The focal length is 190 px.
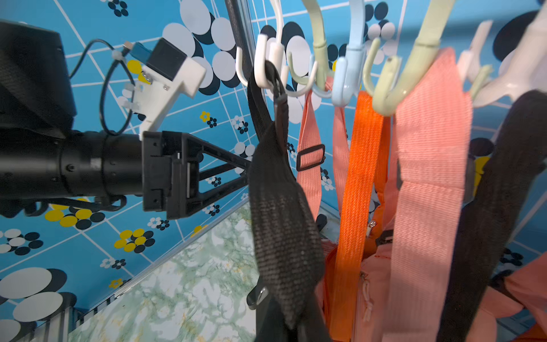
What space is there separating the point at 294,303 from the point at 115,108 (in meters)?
0.589

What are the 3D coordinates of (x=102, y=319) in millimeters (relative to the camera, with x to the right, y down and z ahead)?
(-455, 354, 477)

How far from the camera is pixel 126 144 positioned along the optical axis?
6.81 inches

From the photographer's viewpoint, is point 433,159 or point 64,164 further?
point 64,164

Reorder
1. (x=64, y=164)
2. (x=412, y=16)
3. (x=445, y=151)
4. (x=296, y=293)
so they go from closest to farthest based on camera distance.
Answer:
(x=296, y=293) < (x=445, y=151) < (x=64, y=164) < (x=412, y=16)

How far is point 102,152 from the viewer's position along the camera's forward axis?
0.535 feet

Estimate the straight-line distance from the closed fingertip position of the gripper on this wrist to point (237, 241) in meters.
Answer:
0.562

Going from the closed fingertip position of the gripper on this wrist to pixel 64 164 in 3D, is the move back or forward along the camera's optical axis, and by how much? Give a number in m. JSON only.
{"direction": "forward", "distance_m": 0.057}

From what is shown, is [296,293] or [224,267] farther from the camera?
[224,267]

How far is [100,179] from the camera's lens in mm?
163

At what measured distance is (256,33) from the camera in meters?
0.574

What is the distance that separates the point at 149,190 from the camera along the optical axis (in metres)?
0.160

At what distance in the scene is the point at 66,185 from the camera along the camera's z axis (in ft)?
0.517

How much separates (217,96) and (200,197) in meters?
0.519

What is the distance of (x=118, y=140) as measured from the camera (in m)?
0.173

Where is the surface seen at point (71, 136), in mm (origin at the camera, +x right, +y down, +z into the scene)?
(-179, -25, 160)

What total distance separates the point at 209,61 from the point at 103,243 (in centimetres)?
56.5

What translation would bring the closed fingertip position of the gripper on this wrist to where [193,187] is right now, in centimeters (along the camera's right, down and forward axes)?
(-8.0, -3.5, 7.1)

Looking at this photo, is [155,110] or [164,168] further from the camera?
[155,110]

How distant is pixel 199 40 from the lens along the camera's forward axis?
1.728 ft

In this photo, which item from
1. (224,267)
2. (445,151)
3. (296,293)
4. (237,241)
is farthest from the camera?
(237,241)

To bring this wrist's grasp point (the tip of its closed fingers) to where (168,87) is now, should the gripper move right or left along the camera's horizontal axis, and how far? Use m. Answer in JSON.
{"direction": "left", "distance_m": 0.113}

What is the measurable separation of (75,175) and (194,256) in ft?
1.661

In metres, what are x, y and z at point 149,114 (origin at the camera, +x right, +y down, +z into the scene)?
(-0.130, -0.047, 0.183)

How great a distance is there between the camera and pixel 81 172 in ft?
0.516

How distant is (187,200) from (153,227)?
580 millimetres

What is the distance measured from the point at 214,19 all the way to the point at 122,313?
2.502ft
